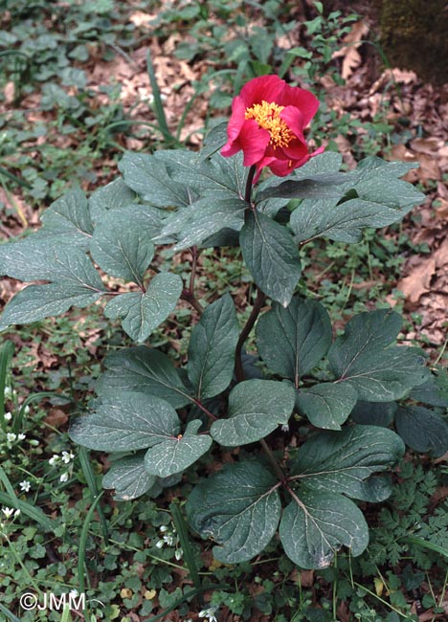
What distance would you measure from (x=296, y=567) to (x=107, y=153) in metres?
2.43

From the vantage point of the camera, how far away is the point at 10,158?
11.7 ft

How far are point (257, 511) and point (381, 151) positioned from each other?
215 cm

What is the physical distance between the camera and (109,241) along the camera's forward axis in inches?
76.7

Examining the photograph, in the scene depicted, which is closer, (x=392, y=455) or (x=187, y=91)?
(x=392, y=455)

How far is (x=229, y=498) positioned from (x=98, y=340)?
1.17 metres

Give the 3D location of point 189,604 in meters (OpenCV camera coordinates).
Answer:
(-0.11, 0.95, 2.08)

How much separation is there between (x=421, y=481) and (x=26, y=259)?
1520 mm

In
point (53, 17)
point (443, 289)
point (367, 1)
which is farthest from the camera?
point (53, 17)

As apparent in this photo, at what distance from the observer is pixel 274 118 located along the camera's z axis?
1584 mm

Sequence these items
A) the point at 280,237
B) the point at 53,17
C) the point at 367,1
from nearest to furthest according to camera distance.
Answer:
1. the point at 280,237
2. the point at 367,1
3. the point at 53,17

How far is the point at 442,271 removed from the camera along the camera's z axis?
2.90m

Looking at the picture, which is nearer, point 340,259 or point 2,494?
point 2,494

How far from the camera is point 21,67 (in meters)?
3.87

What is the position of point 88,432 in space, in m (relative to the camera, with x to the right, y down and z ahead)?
(-0.40, 0.36, 1.88)

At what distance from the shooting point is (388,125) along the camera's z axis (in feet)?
10.8

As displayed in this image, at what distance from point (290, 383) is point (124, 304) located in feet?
2.00

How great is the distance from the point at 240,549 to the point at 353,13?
9.50ft

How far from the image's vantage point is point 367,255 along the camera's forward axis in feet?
9.80

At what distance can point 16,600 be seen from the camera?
6.93ft

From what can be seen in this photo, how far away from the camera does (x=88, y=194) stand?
3322 mm

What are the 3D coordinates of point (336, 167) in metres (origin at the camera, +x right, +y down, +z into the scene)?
(0.34, -0.44, 1.95)

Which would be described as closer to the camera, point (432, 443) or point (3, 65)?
point (432, 443)
